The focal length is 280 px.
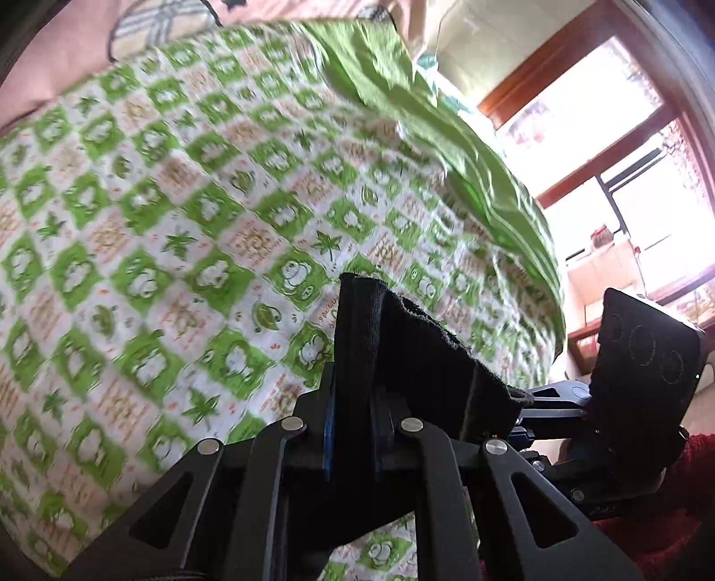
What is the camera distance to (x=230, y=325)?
18.6cm

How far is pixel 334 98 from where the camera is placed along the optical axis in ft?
1.011

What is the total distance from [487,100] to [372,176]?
1934 mm

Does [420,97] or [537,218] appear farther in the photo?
[537,218]

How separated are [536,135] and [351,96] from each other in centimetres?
233.9

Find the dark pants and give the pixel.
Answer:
(402,358)

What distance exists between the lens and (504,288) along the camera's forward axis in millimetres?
332

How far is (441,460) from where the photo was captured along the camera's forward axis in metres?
0.060

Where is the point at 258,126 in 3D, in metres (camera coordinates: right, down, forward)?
(-0.097, -0.182, 0.235)

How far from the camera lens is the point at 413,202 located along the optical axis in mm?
304

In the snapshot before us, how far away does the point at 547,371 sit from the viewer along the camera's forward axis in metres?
0.339

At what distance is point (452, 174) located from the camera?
1.157 ft

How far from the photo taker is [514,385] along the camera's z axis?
0.286 meters

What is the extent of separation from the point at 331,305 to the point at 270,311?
0.165ft

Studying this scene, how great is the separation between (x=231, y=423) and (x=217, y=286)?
3.93 inches

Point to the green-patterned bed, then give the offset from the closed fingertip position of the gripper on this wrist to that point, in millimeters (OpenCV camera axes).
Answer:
(179, 224), offset (-140, -97, 57)

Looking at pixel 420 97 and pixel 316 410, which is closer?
pixel 316 410

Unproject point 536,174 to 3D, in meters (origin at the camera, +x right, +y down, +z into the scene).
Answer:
(1.661, -1.132, 1.870)

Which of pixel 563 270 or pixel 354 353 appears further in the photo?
pixel 563 270
